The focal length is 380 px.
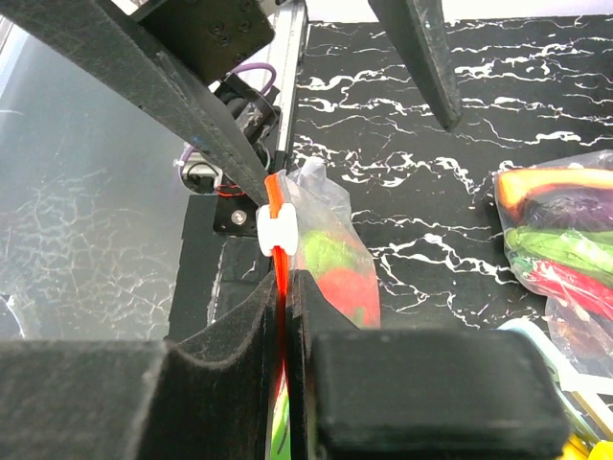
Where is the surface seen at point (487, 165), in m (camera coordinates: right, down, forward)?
(0.229, -0.087, 0.477)

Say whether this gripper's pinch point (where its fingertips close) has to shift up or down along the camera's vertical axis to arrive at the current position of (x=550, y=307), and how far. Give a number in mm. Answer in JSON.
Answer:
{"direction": "down", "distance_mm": 51}

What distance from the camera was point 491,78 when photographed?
520mm

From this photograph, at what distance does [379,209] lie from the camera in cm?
47.5

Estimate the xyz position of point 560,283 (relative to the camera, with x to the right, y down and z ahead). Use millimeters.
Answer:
(249, 49, 366)

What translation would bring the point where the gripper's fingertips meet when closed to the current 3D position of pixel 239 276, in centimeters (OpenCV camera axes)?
(-7.6, 3.7, 32.0)

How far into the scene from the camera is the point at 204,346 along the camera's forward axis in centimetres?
7.4

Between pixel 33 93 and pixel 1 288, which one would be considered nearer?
pixel 1 288

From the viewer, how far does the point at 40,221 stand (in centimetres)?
53.5

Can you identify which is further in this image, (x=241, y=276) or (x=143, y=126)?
(x=143, y=126)

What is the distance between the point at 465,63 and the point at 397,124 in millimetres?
140

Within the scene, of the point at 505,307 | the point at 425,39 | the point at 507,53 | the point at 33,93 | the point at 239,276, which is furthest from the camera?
the point at 33,93

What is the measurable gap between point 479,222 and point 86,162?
0.56m

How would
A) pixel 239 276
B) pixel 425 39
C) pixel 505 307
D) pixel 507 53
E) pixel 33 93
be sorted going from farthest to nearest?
pixel 33 93 > pixel 507 53 > pixel 239 276 > pixel 505 307 > pixel 425 39

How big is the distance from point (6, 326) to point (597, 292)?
2.267 ft

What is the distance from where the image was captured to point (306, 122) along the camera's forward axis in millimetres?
534

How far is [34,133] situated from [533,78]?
753 millimetres

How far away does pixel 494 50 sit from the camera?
1.755ft

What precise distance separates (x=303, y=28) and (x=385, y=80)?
170 mm

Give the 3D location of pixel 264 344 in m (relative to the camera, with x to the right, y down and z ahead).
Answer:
(-0.011, 0.029, 0.098)

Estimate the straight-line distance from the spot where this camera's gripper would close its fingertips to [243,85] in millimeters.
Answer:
302

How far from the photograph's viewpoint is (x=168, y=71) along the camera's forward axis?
11.9cm

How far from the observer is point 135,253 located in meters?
0.50

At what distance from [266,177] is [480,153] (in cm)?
41.5

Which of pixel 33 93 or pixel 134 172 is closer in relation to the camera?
pixel 134 172

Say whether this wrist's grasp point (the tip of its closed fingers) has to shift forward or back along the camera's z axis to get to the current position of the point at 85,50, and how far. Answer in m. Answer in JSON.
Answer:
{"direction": "back", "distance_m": 0.043}

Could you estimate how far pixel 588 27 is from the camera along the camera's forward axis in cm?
52.9
